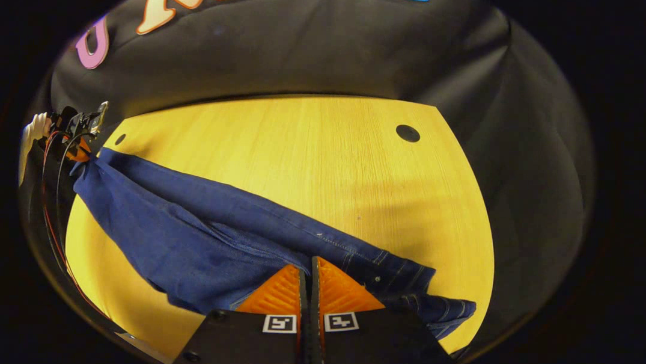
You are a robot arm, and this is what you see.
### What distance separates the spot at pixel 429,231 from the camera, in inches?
10.4 inches.

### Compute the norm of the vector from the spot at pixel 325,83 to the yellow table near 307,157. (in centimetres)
25.5 centimetres.

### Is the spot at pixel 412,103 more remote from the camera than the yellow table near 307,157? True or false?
True.

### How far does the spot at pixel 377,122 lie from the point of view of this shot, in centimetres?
40.6 centimetres.

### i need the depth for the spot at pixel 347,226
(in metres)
0.267 metres.

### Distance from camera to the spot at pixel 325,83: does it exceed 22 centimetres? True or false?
True.

